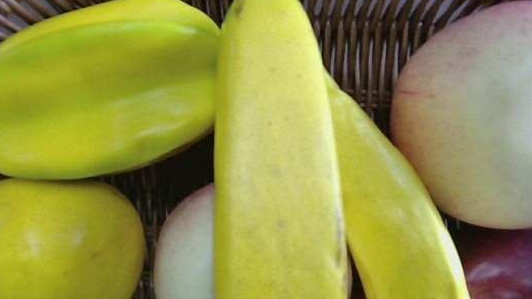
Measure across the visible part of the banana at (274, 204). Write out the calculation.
Physical span: about 3.5 cm
Edges: (215, 205), (341, 204)
Span in pixels = sqrt((341 - 215)^2 + (205 - 204)^2) = 126 px
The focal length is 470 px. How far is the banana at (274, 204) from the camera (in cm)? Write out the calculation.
Depth = focal length * physical span / span in pixels = 470 * 3.5 / 126 = 13.1 cm
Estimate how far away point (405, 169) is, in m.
0.162
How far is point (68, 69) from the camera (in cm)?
15.8
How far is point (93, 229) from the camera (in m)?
0.167
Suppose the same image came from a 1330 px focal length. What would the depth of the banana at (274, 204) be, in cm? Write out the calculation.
Depth = focal length * physical span / span in pixels = 1330 * 3.5 / 126 = 36.9 cm
